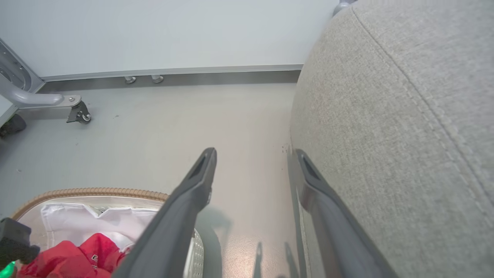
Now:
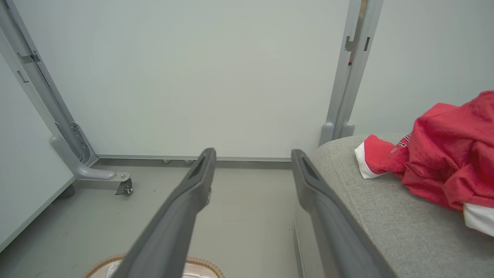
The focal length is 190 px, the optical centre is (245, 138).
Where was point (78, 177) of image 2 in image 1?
[19, 105]
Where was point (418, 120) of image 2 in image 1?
out of view
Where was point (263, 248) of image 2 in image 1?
[250, 173]
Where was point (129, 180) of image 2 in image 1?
[81, 104]
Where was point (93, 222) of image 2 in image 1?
[49, 156]
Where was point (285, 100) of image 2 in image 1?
out of view
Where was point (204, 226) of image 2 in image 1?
[179, 152]
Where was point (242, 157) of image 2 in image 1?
[223, 67]
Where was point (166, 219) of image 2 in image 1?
on the gripper
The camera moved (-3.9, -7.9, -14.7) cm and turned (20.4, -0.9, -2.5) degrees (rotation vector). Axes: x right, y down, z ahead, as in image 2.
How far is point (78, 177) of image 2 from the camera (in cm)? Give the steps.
In image 1: (19, 105)
Lens distortion: too large to triangulate
Depth by eye: about 68.3 cm
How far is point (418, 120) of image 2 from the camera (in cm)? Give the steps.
In image 1: out of view, so can't triangulate
Depth by eye: about 22.7 cm
